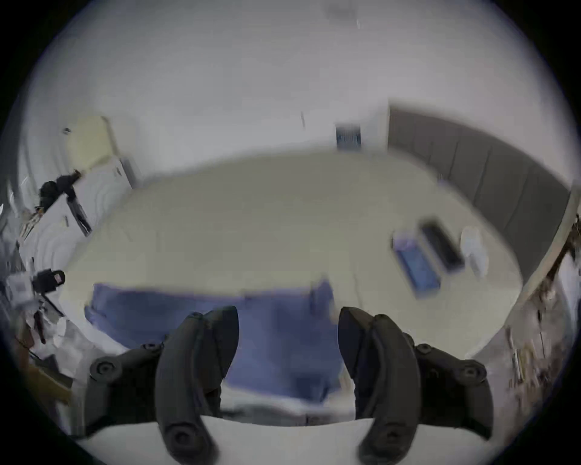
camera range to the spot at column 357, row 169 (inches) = 26.9
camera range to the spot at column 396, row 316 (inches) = 9.5
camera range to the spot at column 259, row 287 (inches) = 12.5
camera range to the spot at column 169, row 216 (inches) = 21.4
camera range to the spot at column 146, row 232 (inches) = 18.8
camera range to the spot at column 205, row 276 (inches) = 13.4
